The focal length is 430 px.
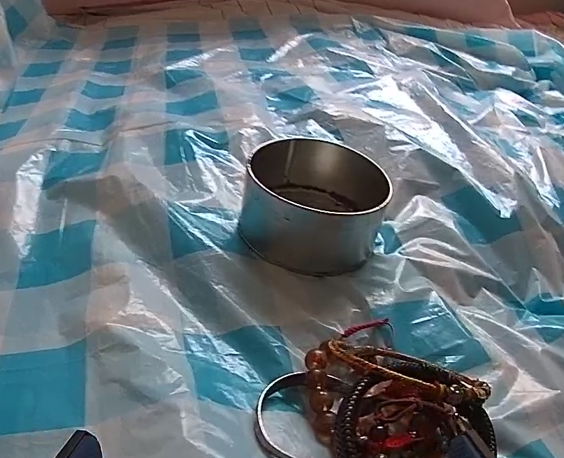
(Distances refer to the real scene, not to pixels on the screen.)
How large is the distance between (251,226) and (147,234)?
0.229 feet

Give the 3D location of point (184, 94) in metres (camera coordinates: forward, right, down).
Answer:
(0.487, -0.113, -0.164)

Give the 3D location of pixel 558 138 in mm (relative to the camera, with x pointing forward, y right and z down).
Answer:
(469, 353, -134)

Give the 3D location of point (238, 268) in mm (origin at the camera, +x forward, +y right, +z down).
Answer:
(261, -26, 24)

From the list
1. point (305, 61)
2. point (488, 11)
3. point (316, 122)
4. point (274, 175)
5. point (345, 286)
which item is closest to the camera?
point (345, 286)

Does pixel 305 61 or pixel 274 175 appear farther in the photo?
pixel 305 61

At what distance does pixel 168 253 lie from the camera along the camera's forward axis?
0.265 meters

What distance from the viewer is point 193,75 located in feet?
1.730

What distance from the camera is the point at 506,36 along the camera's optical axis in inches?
28.98

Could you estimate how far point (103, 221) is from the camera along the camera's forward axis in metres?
0.290

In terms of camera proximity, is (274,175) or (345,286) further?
(274,175)

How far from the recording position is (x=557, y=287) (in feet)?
0.929

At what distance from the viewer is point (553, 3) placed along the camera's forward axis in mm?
1122

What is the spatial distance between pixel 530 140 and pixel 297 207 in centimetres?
35.5

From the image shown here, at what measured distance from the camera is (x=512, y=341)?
230 mm

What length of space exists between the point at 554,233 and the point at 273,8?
720 mm

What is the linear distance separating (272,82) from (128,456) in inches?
18.63

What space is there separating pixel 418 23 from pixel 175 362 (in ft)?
2.822

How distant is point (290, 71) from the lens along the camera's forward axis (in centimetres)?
57.4

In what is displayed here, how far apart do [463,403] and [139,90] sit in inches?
19.58

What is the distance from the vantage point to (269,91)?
0.502 metres

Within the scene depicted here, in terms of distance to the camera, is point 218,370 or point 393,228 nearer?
point 218,370

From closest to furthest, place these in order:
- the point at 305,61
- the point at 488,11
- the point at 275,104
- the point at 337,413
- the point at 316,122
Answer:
the point at 337,413, the point at 316,122, the point at 275,104, the point at 305,61, the point at 488,11
